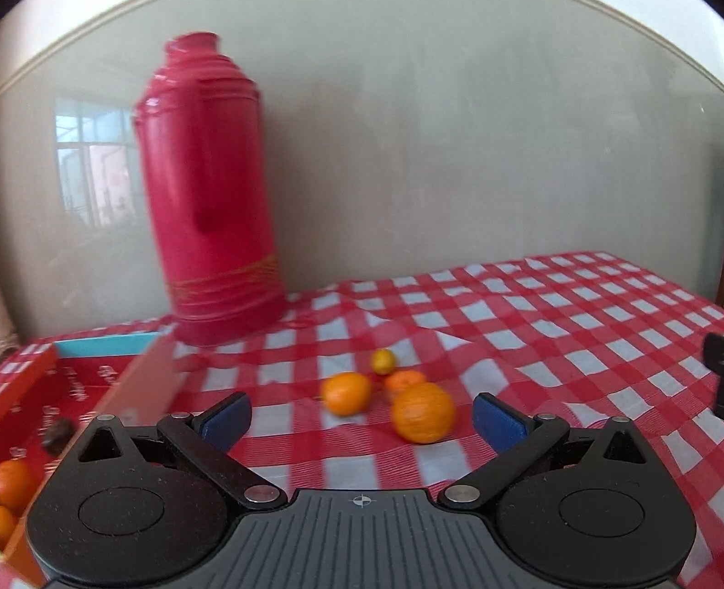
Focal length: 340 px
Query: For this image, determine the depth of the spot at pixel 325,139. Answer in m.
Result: 0.450
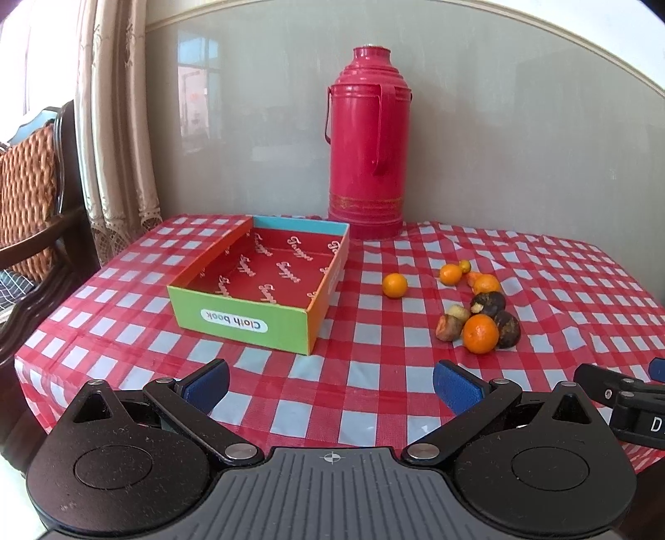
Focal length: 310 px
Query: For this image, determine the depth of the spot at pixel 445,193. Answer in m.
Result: 0.659
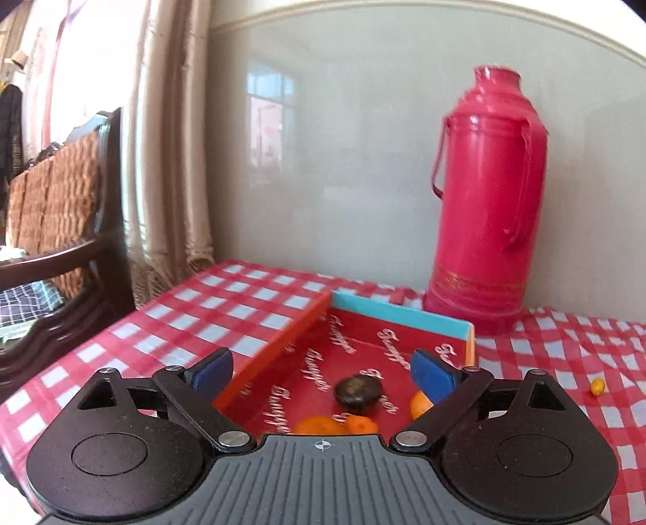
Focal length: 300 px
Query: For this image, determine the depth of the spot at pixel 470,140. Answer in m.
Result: 0.307
